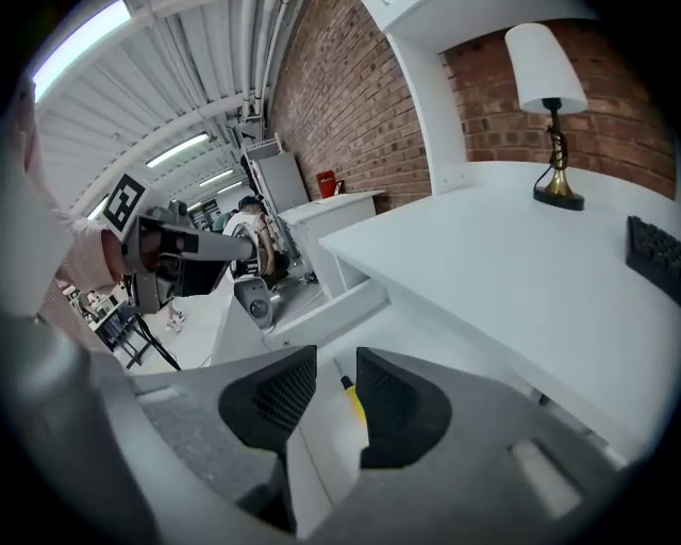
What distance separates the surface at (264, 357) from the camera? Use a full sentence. In camera coordinates, the surface at (264, 357) has a depth of 0.3 feet.
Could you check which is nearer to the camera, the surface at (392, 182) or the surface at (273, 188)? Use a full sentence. Of the surface at (392, 182) and the surface at (273, 188), the camera is closer to the surface at (392, 182).
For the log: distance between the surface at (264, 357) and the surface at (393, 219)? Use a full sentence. The segment joining the surface at (264, 357) and the surface at (393, 219) has a length of 0.9 feet.
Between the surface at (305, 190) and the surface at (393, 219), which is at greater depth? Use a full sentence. Ranking the surface at (305, 190) and the surface at (393, 219) by depth, the farther comes out as the surface at (305, 190).
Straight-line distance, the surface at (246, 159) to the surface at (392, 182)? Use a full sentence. A straight line from the surface at (246, 159) to the surface at (392, 182) would be 8.0 feet long.
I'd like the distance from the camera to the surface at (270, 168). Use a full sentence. The distance between the lens and the surface at (270, 168) is 6.1 feet.
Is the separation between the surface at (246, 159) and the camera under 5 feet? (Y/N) N
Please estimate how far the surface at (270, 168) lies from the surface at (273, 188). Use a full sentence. Taking depth into account, the surface at (270, 168) and the surface at (273, 188) are 0.9 feet apart.
